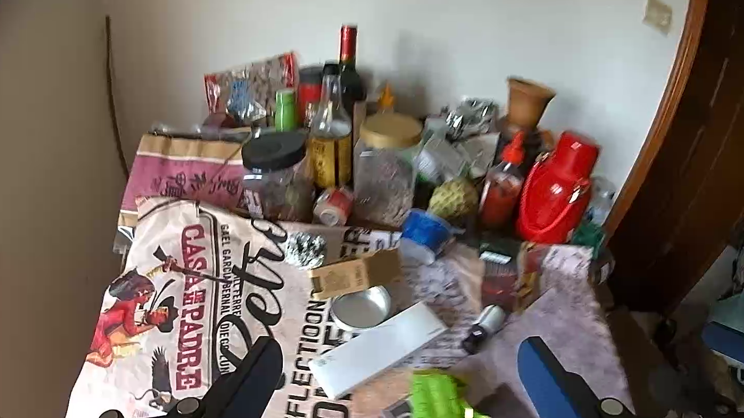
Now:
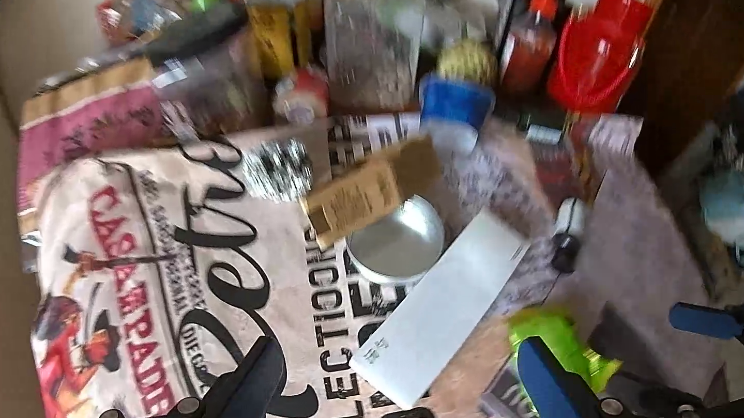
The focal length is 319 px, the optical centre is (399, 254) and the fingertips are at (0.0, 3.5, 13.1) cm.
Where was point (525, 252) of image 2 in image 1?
[440, 332]
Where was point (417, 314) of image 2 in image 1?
[355, 348]
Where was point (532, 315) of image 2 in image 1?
[434, 372]
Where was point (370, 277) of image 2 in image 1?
[339, 325]
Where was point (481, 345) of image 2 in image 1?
[392, 381]
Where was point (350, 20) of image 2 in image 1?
[370, 163]
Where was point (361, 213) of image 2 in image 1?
[342, 286]
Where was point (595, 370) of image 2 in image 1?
[467, 417]
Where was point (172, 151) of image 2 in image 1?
[245, 219]
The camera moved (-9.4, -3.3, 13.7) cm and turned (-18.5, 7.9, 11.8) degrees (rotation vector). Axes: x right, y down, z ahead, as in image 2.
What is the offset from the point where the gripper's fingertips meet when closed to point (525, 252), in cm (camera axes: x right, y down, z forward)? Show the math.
Same point in image 1: (440, 332)
Lens distortion: small
With the camera's turn undone = (440, 332) rotated by (18.5, -7.9, -11.8) degrees = (399, 223)
Disparity in x = 399 - 525 = -126 px
Pixels from centre = 399 - 399 = 0 px
Depth = (focal length × move right - pixels from centre × move ahead) / disparity = (319 × (-9.4) - 0 × 13.7) / (-126) = (-2998.6 - 0) / (-126) = -2998.6 / (-126) = 23.8 cm
Right of the camera ≈ 9.9 cm
Down from the camera ≈ -0.2 cm
From the fingertips = (right, down, depth) - fingertips = (9.9, -0.2, 23.8) - (0.0, 3.5, 13.1) = (9.9, -3.7, 10.7) cm
Would closing now pinch that exact spot? no
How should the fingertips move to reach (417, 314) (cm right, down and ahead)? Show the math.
Same point in image 1: (355, 348)
Lens distortion: small
With the camera's turn undone = (355, 348) rotated by (18.5, -7.9, -11.8) degrees = (322, 255)
Disparity in x = 322 - 417 = -95 px
Pixels from centre = 322 - 399 = -77 px
Depth = (focal length × move right - pixels from centre × move ahead) / disparity = (319 × (-9.4) - (-77) × 13.7) / (-95) = (-2998.6 - (-1054.9)) / (-95) = -1943.7 / (-95) = 20.5 cm
Right of the camera = (x - centre x) × depth / focal length = (417 - 399) × 20.5 / 319 = 1.2 cm
Down from the camera = (y - centre y) × depth / focal length = (314 - 254) × 20.5 / 319 = 3.9 cm
From the fingertips = (right, down, depth) - fingertips = (1.2, 3.9, 20.5) - (0.0, 3.5, 13.1) = (1.2, 0.4, 7.4) cm
Would closing now pinch that exact spot? no
